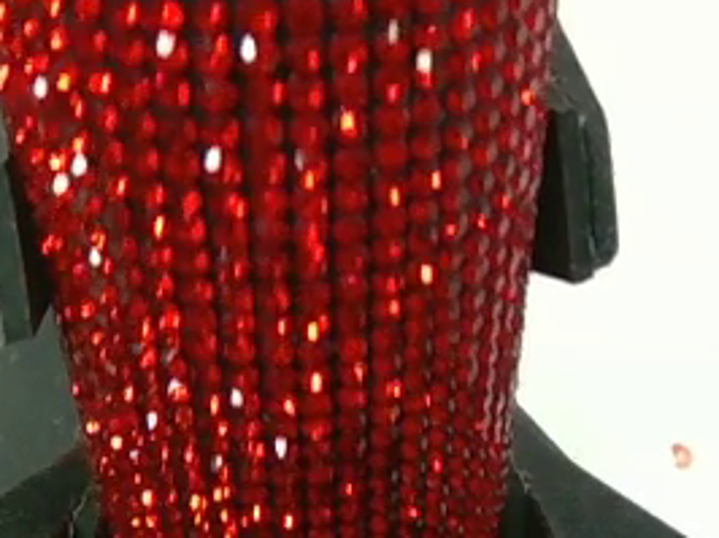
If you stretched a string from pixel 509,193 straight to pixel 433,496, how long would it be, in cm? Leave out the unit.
2.6
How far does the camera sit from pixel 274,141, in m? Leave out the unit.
0.065
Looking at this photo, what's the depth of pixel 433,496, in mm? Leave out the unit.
85
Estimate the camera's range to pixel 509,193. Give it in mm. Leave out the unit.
75
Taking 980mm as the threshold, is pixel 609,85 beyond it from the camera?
nope
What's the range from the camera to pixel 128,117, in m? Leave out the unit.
0.066
